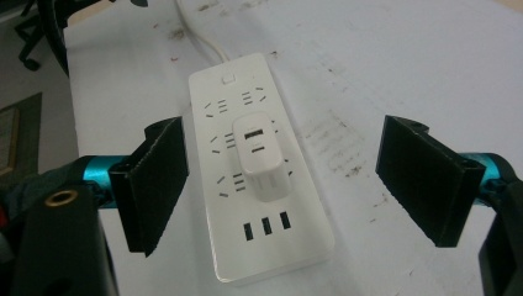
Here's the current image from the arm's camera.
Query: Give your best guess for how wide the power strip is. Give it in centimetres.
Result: 8.5 centimeters.
